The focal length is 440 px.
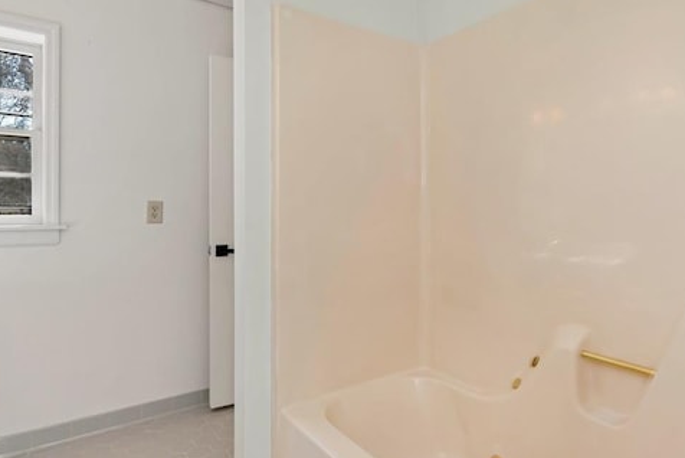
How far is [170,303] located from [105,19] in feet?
5.11

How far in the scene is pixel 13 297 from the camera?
217 centimetres

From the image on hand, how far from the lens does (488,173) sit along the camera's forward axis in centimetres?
173

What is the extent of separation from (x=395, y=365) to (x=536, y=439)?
0.67 metres

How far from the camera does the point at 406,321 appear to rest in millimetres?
2022

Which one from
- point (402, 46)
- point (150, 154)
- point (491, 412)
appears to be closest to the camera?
point (491, 412)

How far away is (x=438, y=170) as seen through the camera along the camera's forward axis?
1.97 metres

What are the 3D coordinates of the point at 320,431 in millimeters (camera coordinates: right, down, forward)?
(-70, 665, 1507)

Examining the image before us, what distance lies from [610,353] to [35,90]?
2.78 metres

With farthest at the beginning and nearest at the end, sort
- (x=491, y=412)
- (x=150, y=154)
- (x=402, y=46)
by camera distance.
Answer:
(x=150, y=154) → (x=402, y=46) → (x=491, y=412)

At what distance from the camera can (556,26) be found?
147 cm

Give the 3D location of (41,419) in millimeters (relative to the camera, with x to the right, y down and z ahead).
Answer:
(-1449, 913, 2255)

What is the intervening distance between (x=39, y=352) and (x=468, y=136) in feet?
7.43

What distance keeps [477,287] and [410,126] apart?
30.5 inches

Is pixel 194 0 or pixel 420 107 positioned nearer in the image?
pixel 420 107

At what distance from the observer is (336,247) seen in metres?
1.82

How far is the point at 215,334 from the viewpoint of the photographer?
2.56 m

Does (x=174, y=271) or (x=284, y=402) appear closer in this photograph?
(x=284, y=402)

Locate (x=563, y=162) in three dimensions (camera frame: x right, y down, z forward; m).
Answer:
(0.76, -0.23, 1.47)

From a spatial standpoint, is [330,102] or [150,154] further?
[150,154]

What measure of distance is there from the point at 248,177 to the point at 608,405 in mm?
1426

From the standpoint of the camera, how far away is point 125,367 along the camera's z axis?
8.05ft

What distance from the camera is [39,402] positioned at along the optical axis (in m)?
2.25
